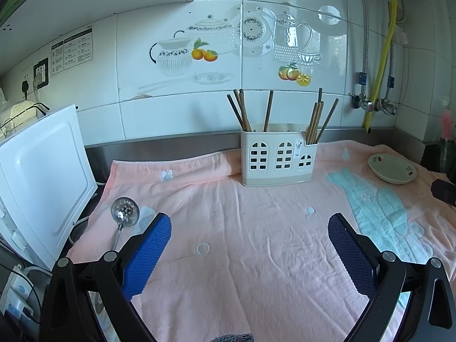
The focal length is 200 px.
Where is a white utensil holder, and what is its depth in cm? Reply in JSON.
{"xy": [277, 158], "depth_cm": 46.2}
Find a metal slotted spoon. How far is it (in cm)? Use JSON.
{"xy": [122, 217], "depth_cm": 32.7}
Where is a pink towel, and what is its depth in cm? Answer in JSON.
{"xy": [247, 239], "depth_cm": 33.3}
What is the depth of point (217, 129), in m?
0.515
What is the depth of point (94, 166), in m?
0.445
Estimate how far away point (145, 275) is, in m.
0.072
